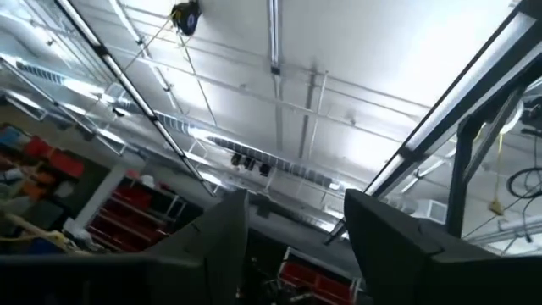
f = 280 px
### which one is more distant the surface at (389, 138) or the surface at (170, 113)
surface at (170, 113)

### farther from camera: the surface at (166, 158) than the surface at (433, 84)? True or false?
True

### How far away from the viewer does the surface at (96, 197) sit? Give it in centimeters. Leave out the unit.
506

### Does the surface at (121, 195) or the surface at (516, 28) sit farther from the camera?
surface at (121, 195)

